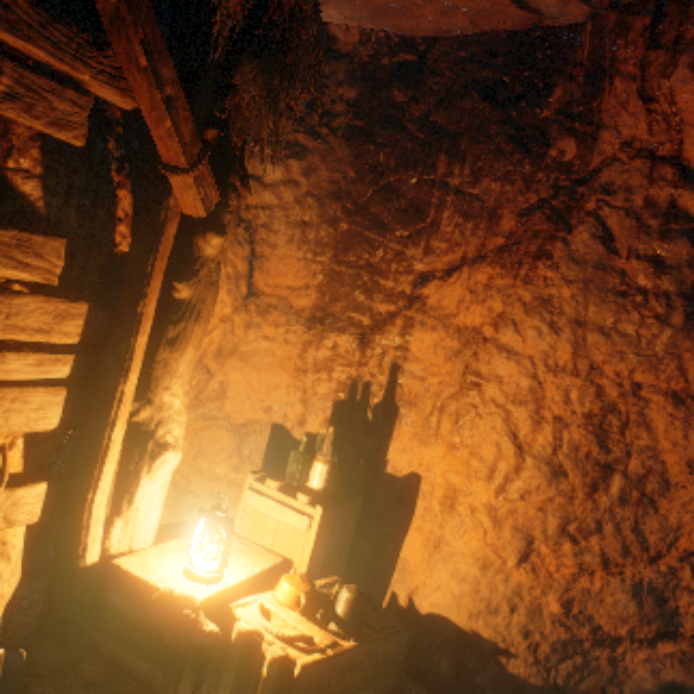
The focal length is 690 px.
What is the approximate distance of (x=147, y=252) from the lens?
3.73 m

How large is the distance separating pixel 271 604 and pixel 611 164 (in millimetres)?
3481

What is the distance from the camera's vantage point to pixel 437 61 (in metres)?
5.26

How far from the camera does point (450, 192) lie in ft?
17.3

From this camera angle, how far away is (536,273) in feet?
15.5

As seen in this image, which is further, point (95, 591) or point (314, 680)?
point (95, 591)

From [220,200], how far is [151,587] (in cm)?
224

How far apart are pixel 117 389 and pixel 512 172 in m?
3.16

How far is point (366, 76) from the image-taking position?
18.1ft

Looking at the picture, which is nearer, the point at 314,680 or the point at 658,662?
the point at 314,680

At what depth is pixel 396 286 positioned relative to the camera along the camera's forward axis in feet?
17.7

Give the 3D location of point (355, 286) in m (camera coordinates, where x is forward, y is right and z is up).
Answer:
(5.51, 0.05, 0.48)

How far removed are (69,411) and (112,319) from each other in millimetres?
567

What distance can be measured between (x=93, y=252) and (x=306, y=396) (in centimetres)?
234

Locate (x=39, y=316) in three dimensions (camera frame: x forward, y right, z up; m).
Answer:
(3.38, -1.56, 0.15)

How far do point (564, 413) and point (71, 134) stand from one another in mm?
3387

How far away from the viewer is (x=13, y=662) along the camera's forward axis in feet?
10.8

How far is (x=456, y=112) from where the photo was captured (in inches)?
206

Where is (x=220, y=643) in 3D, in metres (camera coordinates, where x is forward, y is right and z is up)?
(3.91, -0.74, -1.70)

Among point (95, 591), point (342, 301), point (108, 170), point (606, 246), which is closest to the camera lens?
point (108, 170)

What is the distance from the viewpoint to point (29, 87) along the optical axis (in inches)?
117

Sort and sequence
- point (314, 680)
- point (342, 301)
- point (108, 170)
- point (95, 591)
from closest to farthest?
point (314, 680), point (108, 170), point (95, 591), point (342, 301)

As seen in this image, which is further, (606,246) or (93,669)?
(606,246)
